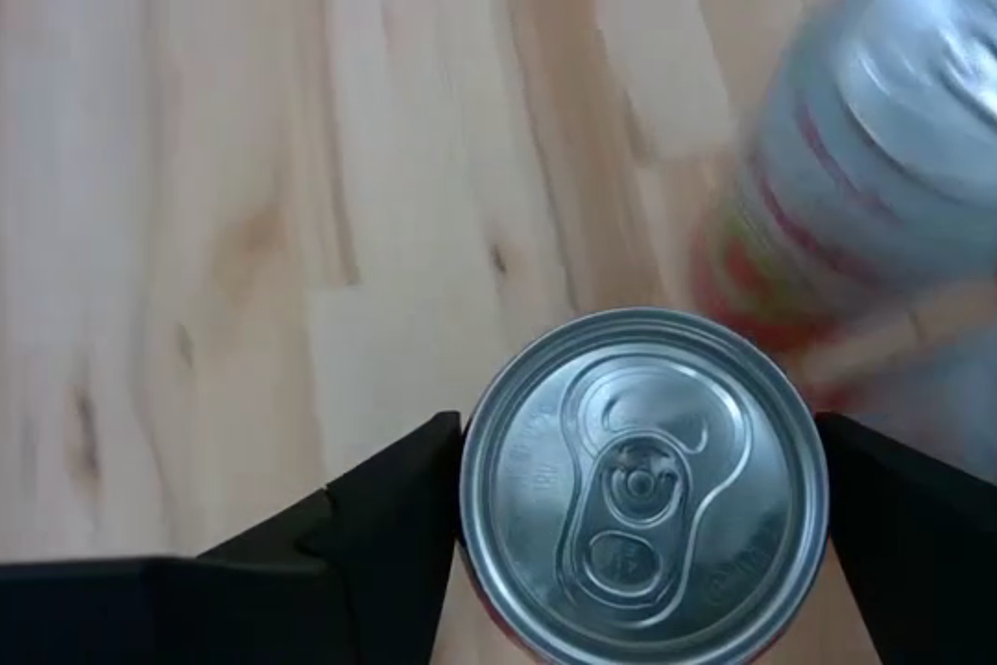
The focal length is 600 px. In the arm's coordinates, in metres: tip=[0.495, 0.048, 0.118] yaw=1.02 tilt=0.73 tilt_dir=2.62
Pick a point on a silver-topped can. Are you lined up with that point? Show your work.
Silver-topped can: pixel (643, 468)
Where the gripper would land if lowered vertically: (640, 445)
Gap right in the image ≈ -0.001 m
Gap up in the image ≈ -0.008 m
Image right, in the arm's axes = (cos(yaw), sin(yaw)) = (cos(1.02), sin(1.02)) = (0.523, 0.852)
Image up, in the arm's axes = (-sin(yaw), cos(yaw)) = (-0.852, 0.523)
Move = gap right × image right + gap up × image up = -0.001 × (0.523, 0.852) + (-0.008) × (-0.852, 0.523) = (0.006, -0.005) m
New position = tip + move = (0.495, 0.048) + (0.006, -0.005) = (0.501, 0.043) m
Distance to move = √(0.006² + (-0.005)²) = 0.008 m
Lined up (within 0.02 m)? 0.008 < 0.02, so yes
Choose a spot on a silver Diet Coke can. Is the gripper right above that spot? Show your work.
Silver Diet Coke can: pixel (951, 104)
Where the gripper would land if lowered vertically: (640, 445)
Gap right in the image ≈ 0.056 m
Gap up in the image ≈ 0.054 m
Image right, in the arm's axes = (cos(yaw), sin(yaw)) = (cos(1.02), sin(1.02)) = (0.523, 0.852)
Image up, in the arm's axes = (-sin(yaw), cos(yaw)) = (-0.852, 0.523)
Move = gap right × image right + gap up × image up = 0.056 × (0.523, 0.852) + 0.054 × (-0.852, 0.523) = (-0.017, 0.076) m
New position = tip + move = (0.495, 0.048) + (-0.017, 0.076) = (0.478, 0.124) m
Distance to move = √((-0.017)² + 0.076²) = 0.078 m
Lined up (within 0.02 m)? 0.078 ≥ 0.02, so no
